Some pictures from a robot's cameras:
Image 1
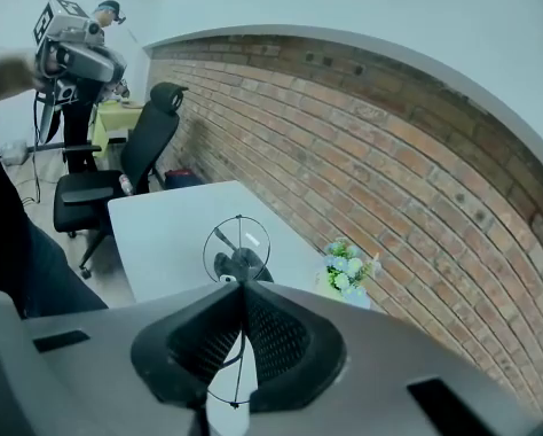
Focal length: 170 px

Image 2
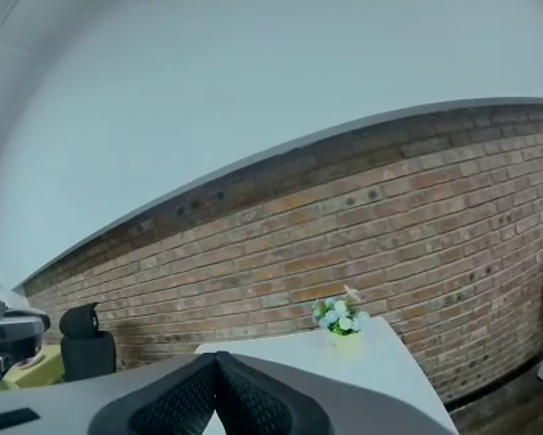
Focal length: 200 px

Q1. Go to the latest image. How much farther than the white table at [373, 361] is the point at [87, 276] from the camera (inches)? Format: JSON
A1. {"value_in": 14.8}

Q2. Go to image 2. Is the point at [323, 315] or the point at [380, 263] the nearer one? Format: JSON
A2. {"value": "point at [323, 315]"}

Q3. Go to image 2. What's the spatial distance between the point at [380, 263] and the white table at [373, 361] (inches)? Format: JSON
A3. {"value_in": 13.7}

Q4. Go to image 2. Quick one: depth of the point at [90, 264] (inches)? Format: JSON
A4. {"value_in": 34.2}

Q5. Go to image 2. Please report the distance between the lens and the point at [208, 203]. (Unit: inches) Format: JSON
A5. {"value_in": 31.2}

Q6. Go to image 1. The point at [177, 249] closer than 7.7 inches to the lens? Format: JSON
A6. {"value": false}

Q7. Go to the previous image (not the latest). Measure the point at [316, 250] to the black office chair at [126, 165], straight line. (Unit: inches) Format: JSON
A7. {"value_in": 48.0}

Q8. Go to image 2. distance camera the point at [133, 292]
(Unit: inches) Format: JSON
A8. {"value_in": 32.9}

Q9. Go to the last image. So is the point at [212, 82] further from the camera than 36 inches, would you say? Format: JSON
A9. {"value": false}

